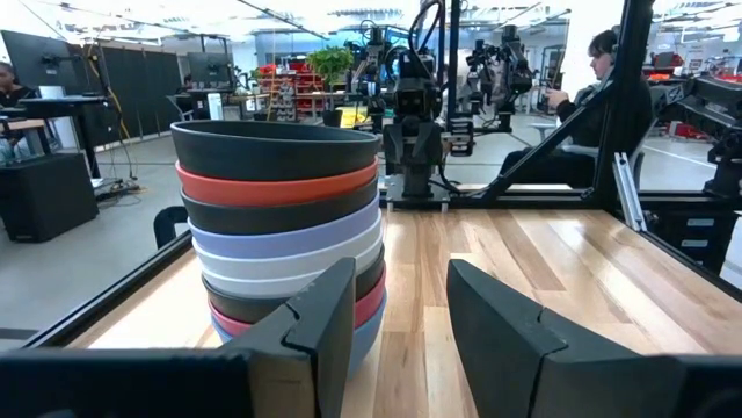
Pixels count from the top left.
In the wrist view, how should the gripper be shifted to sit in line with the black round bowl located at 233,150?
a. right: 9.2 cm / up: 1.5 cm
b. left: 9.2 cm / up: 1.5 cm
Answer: b.
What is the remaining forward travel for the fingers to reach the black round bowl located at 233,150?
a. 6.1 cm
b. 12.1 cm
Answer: b.
